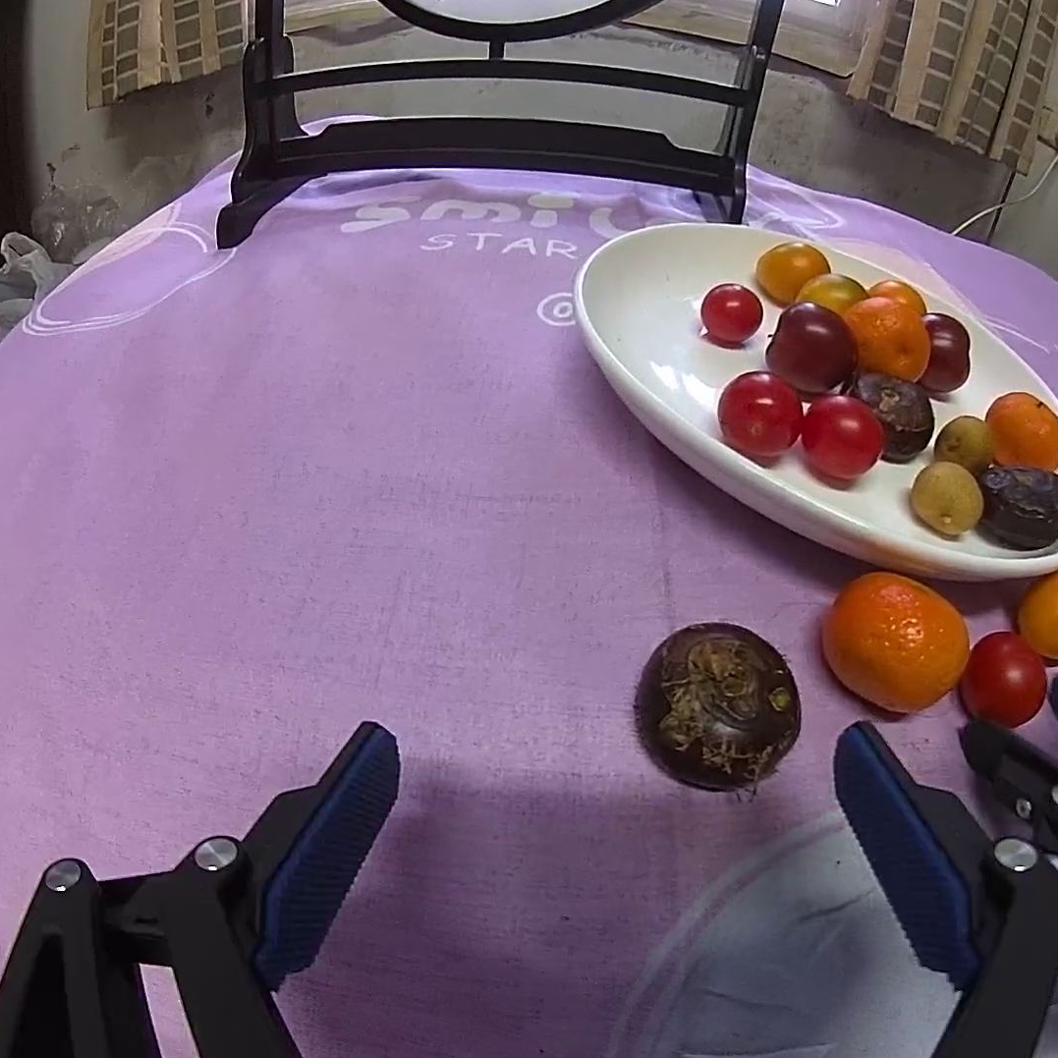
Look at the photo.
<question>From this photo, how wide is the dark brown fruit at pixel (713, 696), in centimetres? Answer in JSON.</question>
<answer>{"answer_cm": 4.1}</answer>
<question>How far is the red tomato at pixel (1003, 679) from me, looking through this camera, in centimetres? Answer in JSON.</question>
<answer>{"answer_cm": 15.6}</answer>
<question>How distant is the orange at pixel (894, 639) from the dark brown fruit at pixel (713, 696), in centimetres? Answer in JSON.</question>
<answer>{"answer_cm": 5.1}</answer>
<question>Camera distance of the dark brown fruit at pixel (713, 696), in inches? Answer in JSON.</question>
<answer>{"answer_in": 5.5}</answer>
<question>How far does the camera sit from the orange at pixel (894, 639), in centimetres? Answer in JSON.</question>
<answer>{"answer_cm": 14.5}</answer>
